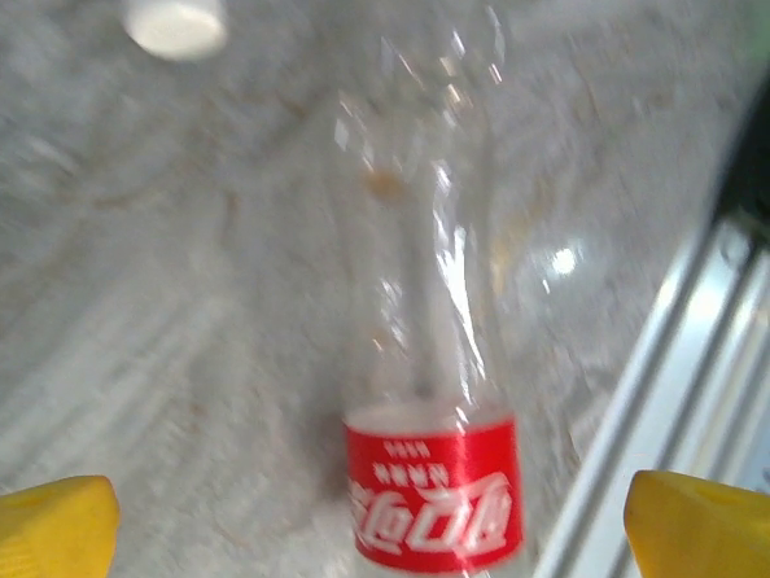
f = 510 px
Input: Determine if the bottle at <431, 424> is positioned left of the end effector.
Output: no
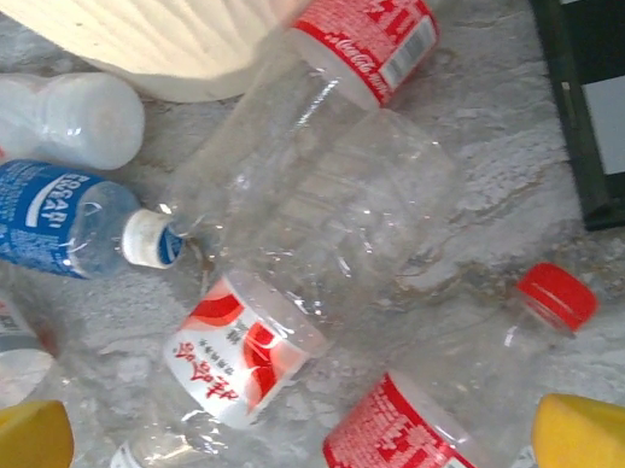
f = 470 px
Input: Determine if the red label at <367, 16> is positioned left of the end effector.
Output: no
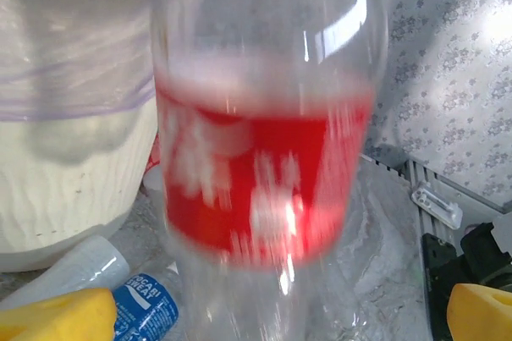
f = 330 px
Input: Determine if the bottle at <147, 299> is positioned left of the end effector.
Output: yes
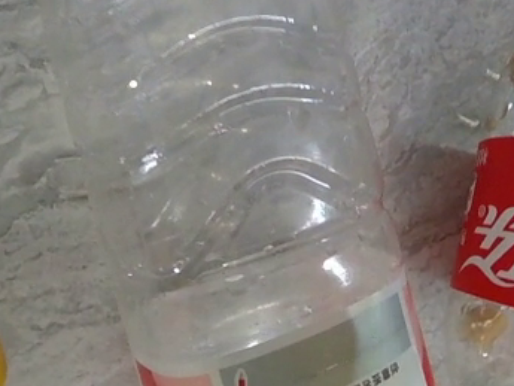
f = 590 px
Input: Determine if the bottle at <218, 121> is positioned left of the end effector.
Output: yes
